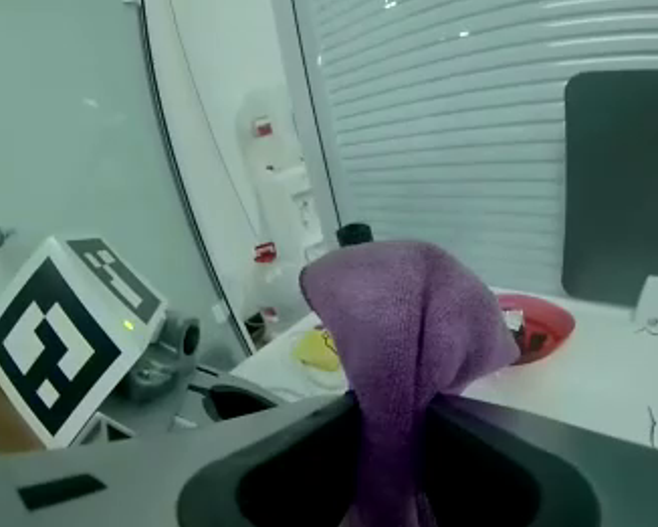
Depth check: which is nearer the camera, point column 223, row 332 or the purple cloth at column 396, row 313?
The purple cloth at column 396, row 313
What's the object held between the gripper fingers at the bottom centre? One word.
Cloth
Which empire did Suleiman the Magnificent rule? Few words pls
The Ottoman Empire
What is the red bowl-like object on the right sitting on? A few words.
A white surface
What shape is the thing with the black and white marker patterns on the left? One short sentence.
It's a cube.
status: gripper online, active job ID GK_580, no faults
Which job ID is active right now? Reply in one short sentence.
The active job ID is GK_580.
